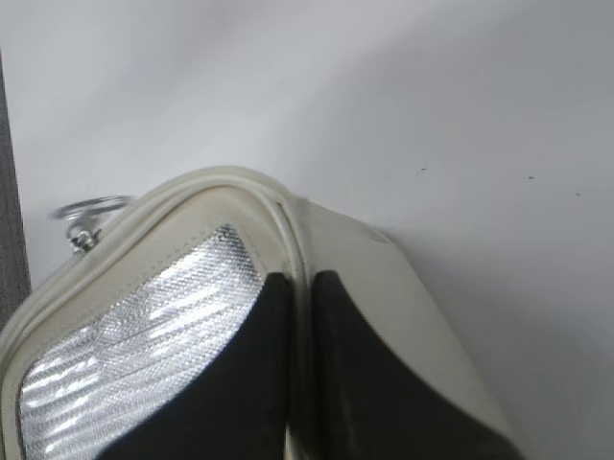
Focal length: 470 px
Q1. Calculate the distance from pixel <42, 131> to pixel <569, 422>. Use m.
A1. 0.454m.

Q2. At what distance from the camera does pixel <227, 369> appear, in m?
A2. 0.077m.

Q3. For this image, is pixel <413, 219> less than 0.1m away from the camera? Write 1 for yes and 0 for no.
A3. 0

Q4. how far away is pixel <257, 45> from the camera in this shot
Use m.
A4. 0.341m.

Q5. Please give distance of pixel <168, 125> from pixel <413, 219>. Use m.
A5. 0.209m.

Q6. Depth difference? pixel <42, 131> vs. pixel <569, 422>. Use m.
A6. 0.237m.

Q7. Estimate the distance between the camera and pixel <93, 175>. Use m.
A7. 0.384m.

